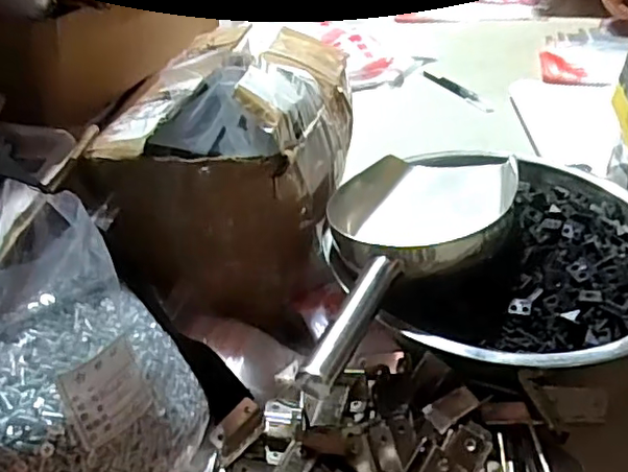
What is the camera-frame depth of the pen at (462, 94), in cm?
82.5
